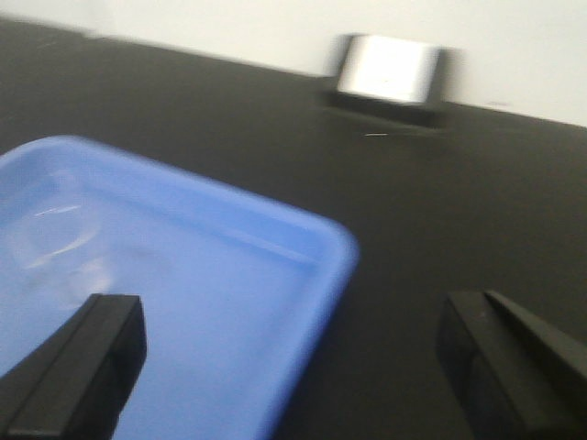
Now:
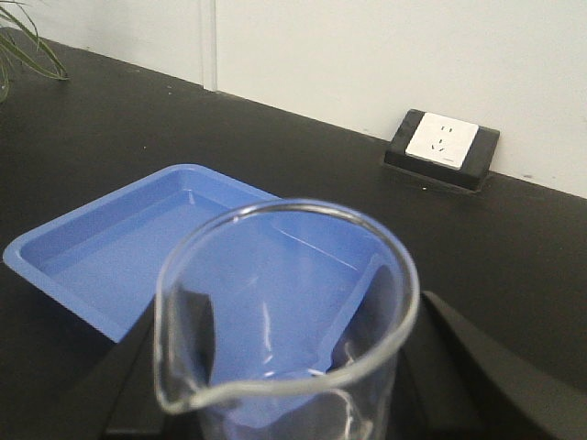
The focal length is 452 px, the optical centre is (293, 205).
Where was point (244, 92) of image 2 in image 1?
[139, 35]
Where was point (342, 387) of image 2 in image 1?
out of view
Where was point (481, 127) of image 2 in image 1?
[429, 46]
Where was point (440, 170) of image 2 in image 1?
[390, 108]
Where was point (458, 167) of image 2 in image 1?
[409, 101]
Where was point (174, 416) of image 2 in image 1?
on the gripper
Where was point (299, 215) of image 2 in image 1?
moved
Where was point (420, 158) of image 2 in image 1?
[363, 94]
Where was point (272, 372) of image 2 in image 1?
out of view
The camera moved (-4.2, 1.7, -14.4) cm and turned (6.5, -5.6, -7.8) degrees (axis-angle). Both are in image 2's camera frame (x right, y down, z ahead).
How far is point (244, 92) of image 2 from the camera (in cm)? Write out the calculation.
Same point in image 1: (139, 35)
Lens distortion: small
Corrected for the turn = (139, 35) rotated by (-6.5, 5.6, 7.8) degrees = (211, 80)
Disparity in x = 211 − 244 = -33 px
Pixels from centre = 211 − 293 = -82 px
Depth = (focal length × move right − pixels from centre × move ahead) ÷ disparity = (452 × (-4.2) − (-82) × (-14.4)) ÷ (-33) = (-1898.4 − 1180.8) ÷ (-33) = -3079.2 ÷ (-33) = 93.3 cm
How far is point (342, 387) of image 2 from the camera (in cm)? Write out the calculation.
Same point in image 1: out of view, so can't triangulate
Estimated depth ≈ 8.2 cm
